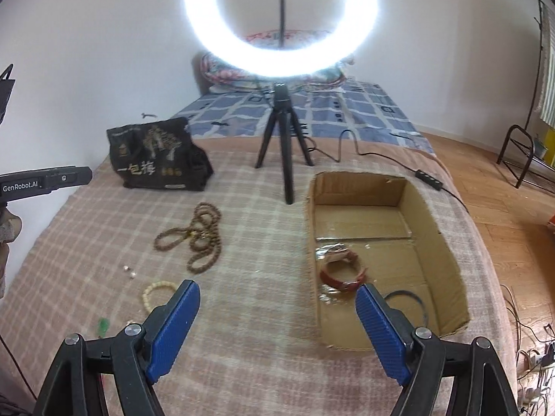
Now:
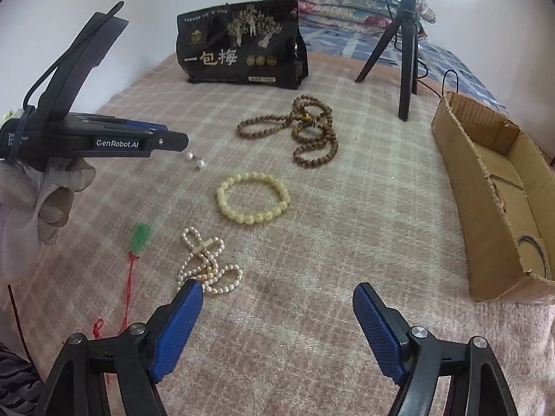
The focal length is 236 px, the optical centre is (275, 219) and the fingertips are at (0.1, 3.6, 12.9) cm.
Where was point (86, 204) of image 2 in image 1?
[65, 301]
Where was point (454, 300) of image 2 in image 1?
[300, 358]
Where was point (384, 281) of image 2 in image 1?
[242, 349]
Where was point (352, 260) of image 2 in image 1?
[220, 336]
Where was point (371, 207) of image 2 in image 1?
[236, 298]
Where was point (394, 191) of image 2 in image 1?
[256, 283]
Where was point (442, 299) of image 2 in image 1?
[288, 358]
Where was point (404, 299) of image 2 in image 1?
[256, 359]
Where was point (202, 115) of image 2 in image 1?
[133, 228]
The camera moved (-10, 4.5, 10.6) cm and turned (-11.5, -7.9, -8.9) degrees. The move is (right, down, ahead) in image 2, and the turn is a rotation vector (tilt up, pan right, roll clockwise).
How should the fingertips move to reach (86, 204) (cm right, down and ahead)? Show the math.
In image 1: (65, 301)
Lens distortion: too large to triangulate
Depth ≈ 21.6 cm
Right of the camera ≈ -22.9 cm
Down from the camera ≈ -1.7 cm
From the fingertips = (right, down, depth) - fingertips = (-22.9, -1.7, 21.6) - (0.1, 3.6, 12.9) = (-23.0, -5.3, 8.7) cm
Between the fingers? no
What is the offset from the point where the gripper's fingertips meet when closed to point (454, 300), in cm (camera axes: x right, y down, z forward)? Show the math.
In image 1: (300, 358)
Lens distortion: too large to triangulate
Depth ≈ 13.5 cm
Right of the camera ≈ 13.9 cm
Down from the camera ≈ 6.3 cm
From the fingertips = (right, down, depth) - fingertips = (13.9, 6.3, 13.5) - (0.1, 3.6, 12.9) = (13.8, 2.7, 0.6) cm
Between the fingers? no
